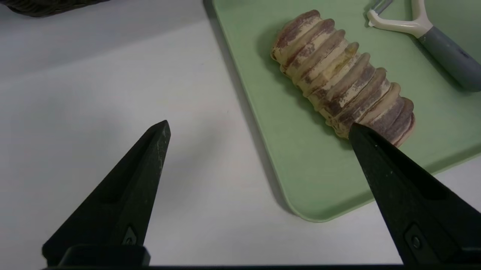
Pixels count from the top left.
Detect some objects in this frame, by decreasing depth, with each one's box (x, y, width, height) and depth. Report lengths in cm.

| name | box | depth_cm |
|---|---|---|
| gray handled peeler | [367, 0, 114, 92] | 24.4 |
| green tray | [213, 0, 268, 222] | 23.7 |
| brown ridged bread roll | [271, 10, 144, 137] | 20.5 |

